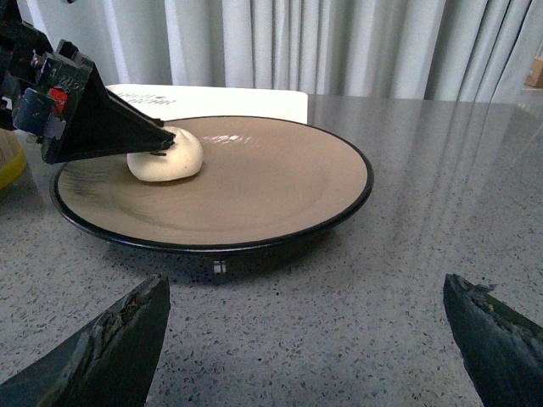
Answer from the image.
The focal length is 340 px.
Sideways move to line up with the plate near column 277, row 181, please. Answer in m. Tell me briefly. -> 0.004 metres left to line up with the plate.
Would moving the gripper 0.1 metres in its pointing direction leave it still before the plate? (yes/no) -> yes
